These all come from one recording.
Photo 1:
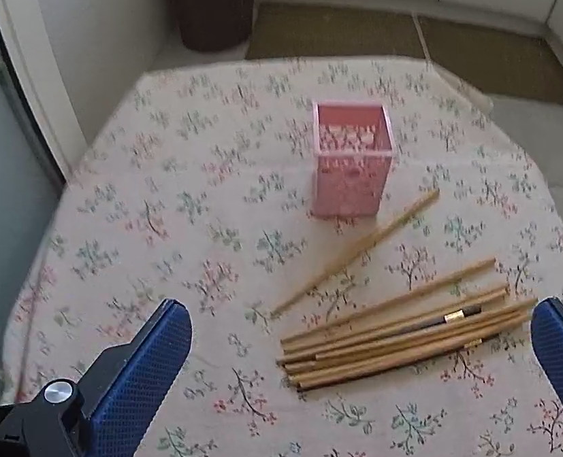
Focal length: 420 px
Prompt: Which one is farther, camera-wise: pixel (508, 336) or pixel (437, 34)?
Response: Pixel (437, 34)

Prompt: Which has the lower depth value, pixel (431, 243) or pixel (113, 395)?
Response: Pixel (113, 395)

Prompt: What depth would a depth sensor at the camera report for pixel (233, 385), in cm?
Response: ~36 cm

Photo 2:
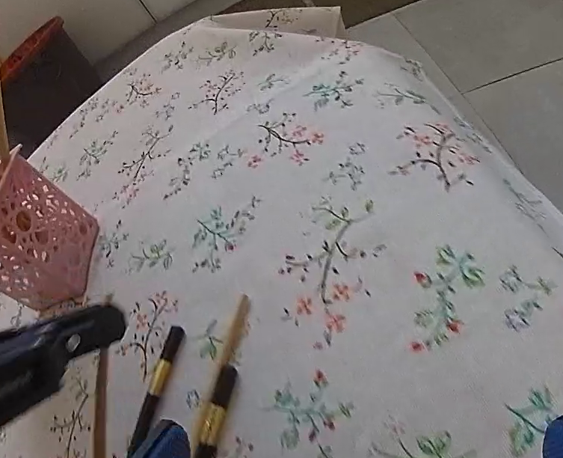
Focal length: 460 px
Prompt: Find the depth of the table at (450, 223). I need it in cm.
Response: ~22 cm

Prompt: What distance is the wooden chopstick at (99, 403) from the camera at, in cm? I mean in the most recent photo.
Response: ~26 cm

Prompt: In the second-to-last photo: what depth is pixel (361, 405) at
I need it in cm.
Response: ~34 cm

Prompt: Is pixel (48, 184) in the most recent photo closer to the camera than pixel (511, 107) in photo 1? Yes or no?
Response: Yes

